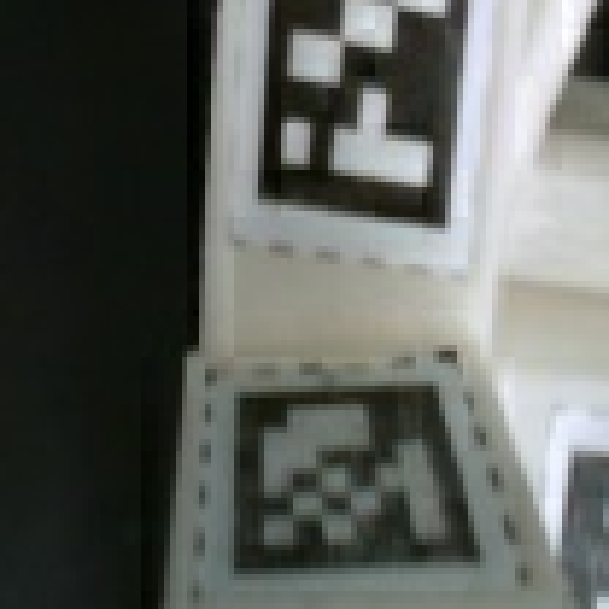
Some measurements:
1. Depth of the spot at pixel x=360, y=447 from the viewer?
7.8 cm
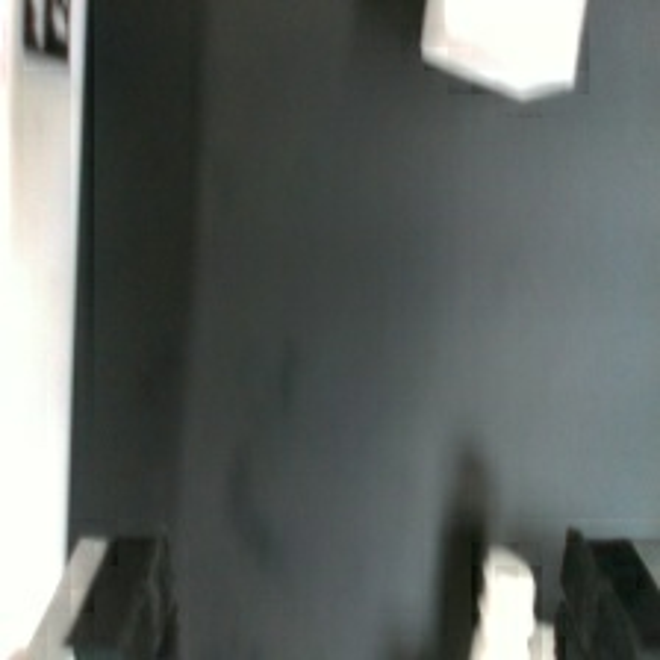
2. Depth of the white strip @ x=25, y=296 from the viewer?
13.3 cm
